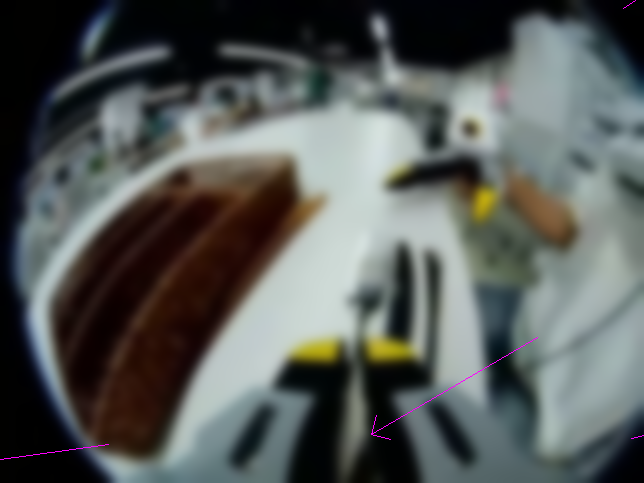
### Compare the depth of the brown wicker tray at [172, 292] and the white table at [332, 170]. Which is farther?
The white table

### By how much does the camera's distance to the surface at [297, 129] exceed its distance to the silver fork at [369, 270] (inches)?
20.3 inches

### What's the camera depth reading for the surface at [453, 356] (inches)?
4.3 inches

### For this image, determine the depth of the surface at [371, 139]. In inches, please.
20.8 inches

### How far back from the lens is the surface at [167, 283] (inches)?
3.6 inches

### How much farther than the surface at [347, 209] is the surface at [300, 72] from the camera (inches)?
143.9 inches

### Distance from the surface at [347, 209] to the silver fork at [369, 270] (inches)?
3.7 inches

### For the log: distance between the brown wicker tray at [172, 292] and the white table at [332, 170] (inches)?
11.7 inches

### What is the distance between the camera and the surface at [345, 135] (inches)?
22.3 inches

